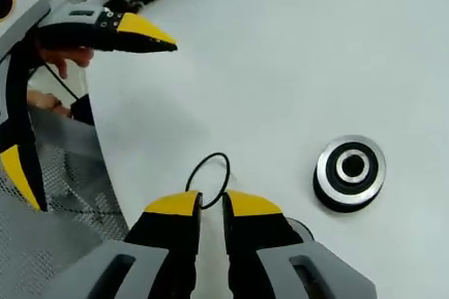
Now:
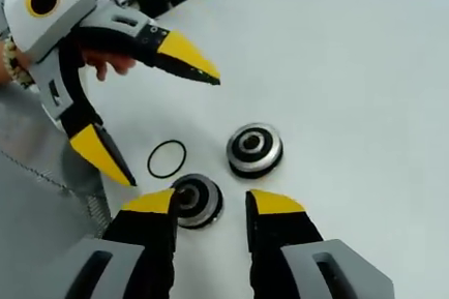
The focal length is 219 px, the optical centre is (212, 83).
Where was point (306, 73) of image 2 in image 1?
[378, 62]
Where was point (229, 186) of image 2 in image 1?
[319, 223]
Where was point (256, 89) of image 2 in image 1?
[323, 83]
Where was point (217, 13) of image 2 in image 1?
out of view
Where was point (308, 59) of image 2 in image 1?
[374, 43]
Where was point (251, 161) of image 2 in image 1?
[357, 191]
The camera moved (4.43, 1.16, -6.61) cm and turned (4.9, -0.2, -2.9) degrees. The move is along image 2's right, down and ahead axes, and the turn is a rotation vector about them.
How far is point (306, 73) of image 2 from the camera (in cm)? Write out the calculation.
Same point in image 1: (378, 62)
Lens distortion: too large to triangulate
Depth by eye ≈ 21.5 cm
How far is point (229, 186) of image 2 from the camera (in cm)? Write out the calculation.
Same point in image 1: (319, 223)
Lens distortion: too large to triangulate
Depth by eye ≈ 15.4 cm
